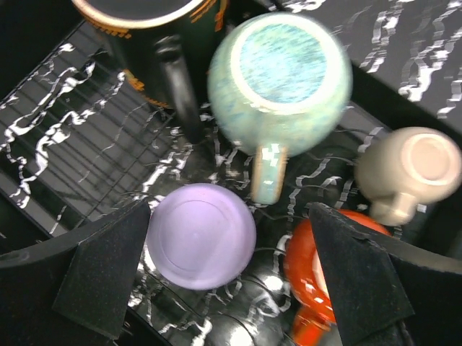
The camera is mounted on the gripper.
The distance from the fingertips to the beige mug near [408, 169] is 145 millimeters.
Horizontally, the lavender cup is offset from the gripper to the left.
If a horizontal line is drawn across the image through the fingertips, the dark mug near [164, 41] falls above it.
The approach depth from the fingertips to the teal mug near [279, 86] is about 81 millimeters.
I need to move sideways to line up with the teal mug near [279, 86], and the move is 32 millimeters right.
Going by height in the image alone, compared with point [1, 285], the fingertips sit higher.
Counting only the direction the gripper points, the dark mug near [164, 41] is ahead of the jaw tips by 93 millimeters.
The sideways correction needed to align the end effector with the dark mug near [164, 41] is 41 millimeters left.
